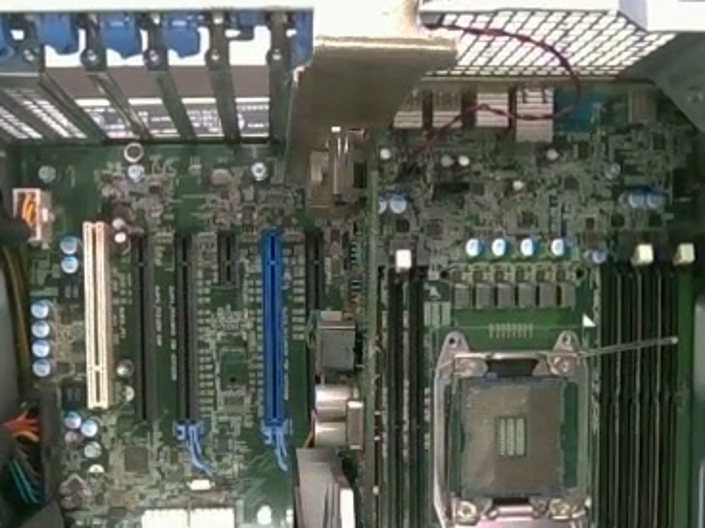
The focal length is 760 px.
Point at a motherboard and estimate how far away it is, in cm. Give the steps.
Position in the image: (458, 317)
Edges: (39, 382), (688, 382)
Size in the image = 688 - 39 = 649 px
True size ≈ 31.6 cm
Distance = focal length × true size / size in the image = 760 × 31.6 / 649 = 37.0 cm
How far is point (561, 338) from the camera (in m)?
0.368
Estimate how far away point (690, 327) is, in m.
0.369
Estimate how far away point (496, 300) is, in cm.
36.5
